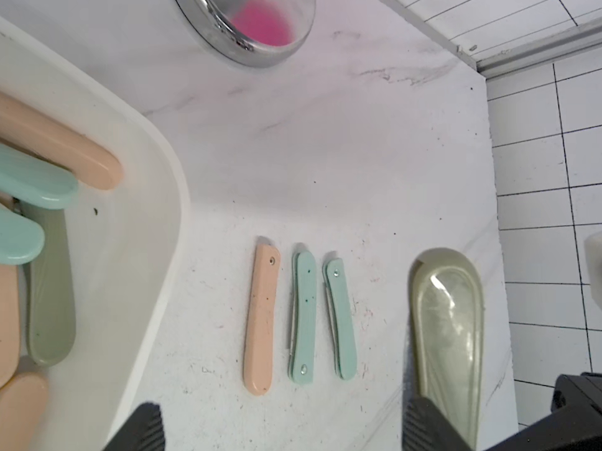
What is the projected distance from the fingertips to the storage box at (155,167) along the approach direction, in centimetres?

around 13.2 cm

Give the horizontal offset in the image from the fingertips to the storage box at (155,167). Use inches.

left 2.3 in

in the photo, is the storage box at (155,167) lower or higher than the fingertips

higher

